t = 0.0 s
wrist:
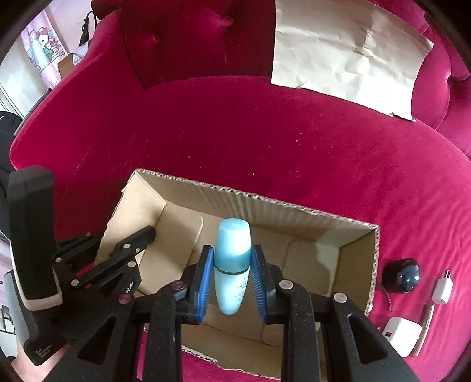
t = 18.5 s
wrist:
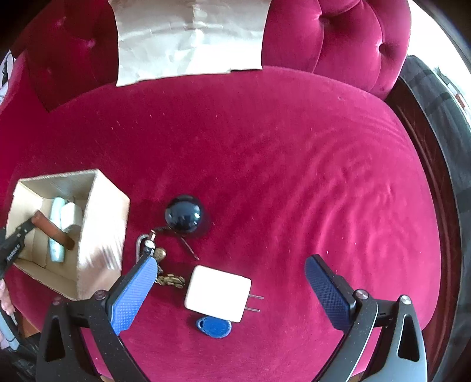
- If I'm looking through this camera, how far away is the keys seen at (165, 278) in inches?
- The camera is 6 inches from the keys seen at (165, 278).
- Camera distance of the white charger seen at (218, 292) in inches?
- The white charger seen at (218, 292) sits about 5 inches away.
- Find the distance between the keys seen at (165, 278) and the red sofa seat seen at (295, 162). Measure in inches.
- About 8 inches apart.
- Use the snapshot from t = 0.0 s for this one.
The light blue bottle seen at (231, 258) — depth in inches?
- The camera is 4 inches from the light blue bottle seen at (231, 258).
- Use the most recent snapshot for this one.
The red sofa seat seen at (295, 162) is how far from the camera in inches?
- Around 8 inches.
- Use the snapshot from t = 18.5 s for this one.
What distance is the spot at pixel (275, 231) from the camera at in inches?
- Maybe 7 inches.
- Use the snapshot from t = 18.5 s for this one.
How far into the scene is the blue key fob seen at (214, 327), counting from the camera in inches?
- It's about 6 inches away.
